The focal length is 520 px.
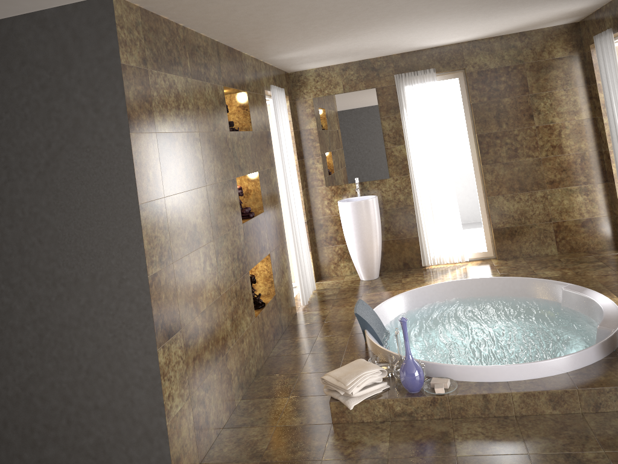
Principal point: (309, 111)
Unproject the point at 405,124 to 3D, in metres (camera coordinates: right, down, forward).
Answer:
(1.12, 0.14, 6.07)

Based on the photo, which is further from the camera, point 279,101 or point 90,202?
point 279,101

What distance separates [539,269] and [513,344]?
2063 mm

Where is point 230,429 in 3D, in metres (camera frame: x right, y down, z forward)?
(-0.46, 1.88, 3.09)

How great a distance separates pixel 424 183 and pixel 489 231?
93cm

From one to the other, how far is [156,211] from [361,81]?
3.87 m

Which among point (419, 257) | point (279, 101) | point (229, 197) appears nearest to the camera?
point (229, 197)

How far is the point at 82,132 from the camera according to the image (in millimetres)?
2669

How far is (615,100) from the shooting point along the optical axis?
16.4 ft

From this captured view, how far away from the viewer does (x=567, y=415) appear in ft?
8.96

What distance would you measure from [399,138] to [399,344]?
322 cm

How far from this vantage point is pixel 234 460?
9.08 ft

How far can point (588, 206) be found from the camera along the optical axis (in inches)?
224

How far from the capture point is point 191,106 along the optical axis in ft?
11.2

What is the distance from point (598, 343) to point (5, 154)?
348 centimetres

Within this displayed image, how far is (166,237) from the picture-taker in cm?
281

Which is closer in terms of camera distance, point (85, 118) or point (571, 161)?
point (85, 118)

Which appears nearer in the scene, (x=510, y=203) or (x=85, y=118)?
(x=85, y=118)

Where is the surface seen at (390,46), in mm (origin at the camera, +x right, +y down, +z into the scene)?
(875, -696, 5584)

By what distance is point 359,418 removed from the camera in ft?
9.70

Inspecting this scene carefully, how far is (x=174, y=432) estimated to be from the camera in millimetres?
2585

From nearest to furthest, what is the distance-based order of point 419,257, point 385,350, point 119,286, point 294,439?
point 119,286 < point 294,439 < point 385,350 < point 419,257

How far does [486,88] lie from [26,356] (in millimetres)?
4998
